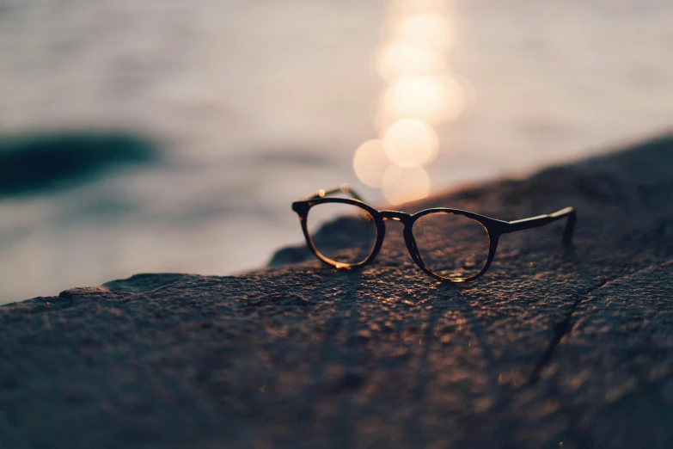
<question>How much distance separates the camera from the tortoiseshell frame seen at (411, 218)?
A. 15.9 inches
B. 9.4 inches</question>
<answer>A.</answer>
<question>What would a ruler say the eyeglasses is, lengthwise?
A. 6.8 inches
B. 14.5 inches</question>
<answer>A.</answer>
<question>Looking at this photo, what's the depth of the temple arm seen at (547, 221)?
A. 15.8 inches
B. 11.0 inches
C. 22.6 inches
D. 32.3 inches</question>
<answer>A.</answer>
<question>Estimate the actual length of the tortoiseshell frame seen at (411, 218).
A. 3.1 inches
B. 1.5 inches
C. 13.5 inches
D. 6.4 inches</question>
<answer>D.</answer>
